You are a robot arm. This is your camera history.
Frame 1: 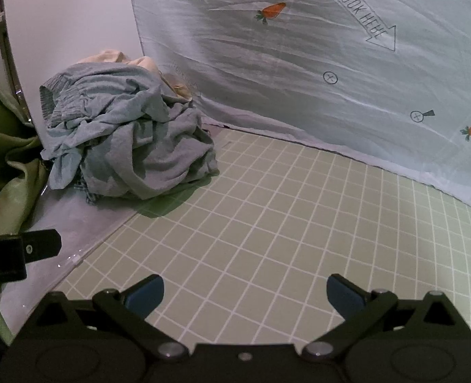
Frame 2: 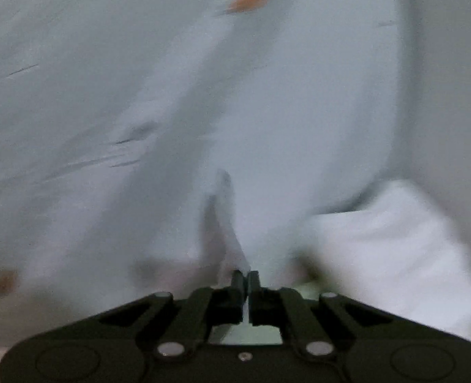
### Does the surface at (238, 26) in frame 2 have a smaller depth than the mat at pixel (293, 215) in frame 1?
Yes

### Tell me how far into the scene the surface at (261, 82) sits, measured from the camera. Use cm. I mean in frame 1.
51.7 cm

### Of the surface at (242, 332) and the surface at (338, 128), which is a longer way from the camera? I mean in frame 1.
The surface at (338, 128)

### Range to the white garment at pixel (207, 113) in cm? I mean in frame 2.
30.5 cm

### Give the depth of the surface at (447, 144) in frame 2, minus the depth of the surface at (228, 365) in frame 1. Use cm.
35.2 cm

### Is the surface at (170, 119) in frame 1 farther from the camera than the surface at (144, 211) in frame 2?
Yes

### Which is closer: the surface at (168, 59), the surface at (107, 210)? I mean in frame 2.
The surface at (168, 59)

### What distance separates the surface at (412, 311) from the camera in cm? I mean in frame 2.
27.0 cm

